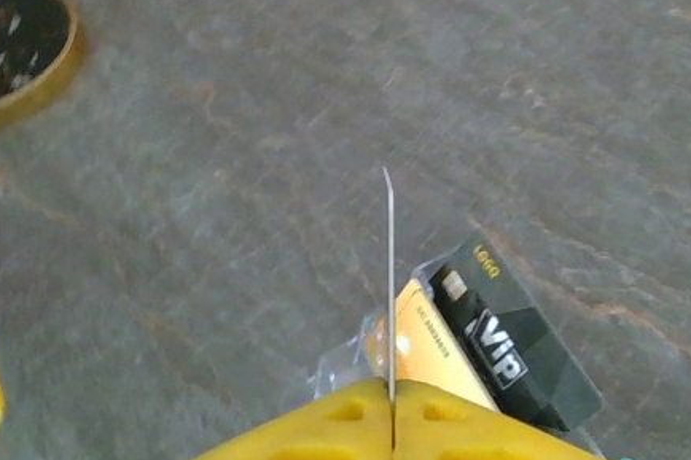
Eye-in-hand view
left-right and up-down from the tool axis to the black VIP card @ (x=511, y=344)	5 cm to the right; 10 cm down
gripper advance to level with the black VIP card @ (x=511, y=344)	13 cm
